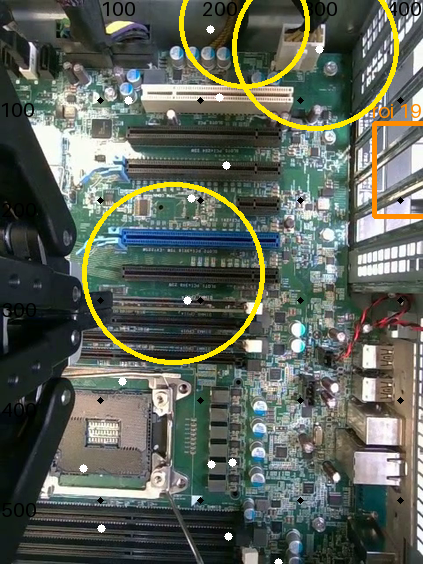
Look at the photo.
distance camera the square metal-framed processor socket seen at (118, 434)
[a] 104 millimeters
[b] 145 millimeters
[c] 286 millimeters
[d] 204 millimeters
[d]

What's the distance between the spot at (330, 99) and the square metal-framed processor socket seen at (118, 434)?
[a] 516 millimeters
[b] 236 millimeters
[b]

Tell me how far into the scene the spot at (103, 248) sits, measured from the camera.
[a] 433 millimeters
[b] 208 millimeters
[b]

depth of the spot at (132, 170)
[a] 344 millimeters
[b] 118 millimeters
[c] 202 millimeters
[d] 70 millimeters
[c]

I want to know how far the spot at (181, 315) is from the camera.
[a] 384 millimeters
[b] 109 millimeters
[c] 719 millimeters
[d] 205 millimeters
[d]

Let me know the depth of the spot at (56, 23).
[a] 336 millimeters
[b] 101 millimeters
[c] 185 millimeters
[c]

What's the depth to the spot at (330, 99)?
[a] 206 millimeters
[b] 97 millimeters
[a]

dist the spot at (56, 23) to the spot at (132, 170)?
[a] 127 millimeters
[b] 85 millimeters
[b]

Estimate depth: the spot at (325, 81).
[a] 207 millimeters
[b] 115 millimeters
[a]

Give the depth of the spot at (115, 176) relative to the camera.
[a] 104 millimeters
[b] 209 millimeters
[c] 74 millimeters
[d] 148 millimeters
[b]

